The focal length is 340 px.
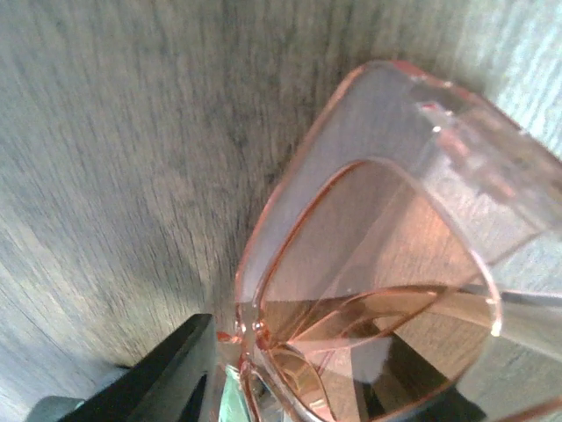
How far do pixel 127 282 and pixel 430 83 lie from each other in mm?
94

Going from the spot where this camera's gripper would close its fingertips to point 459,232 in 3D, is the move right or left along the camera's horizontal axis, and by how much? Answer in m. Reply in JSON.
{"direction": "right", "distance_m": 0.032}

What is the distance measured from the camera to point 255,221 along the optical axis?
7.6cm

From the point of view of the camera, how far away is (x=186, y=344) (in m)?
0.075

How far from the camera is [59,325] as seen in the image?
0.131 m

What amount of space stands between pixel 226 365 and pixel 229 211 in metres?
0.052

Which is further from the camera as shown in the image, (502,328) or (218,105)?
(502,328)

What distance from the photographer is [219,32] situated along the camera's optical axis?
50 mm

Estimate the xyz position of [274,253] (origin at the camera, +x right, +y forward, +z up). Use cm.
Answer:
(-0.1, 8.0, -1.0)

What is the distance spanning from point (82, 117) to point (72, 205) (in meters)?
0.027

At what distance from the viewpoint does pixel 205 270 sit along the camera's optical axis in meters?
0.091

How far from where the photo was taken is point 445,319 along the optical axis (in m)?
0.086

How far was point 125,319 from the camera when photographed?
4.68 inches

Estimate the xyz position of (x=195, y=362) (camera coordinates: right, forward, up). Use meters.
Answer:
(-0.021, 0.083, -0.037)

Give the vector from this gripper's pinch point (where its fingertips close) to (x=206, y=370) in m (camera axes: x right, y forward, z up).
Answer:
(-0.020, -0.006, -0.007)

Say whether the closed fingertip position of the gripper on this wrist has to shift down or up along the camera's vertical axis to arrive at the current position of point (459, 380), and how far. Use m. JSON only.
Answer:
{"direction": "down", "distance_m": 0.019}

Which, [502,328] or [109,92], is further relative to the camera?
[502,328]

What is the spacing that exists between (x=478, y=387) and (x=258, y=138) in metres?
0.105

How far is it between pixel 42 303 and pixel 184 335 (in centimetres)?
7.5

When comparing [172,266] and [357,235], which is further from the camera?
[172,266]

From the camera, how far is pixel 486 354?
9.4cm

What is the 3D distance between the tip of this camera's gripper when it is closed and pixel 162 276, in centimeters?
3.8

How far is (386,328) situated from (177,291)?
59 mm

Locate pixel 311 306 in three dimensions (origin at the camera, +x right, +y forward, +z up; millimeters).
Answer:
(8, 88, -24)

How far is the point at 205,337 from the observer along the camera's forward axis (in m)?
0.089
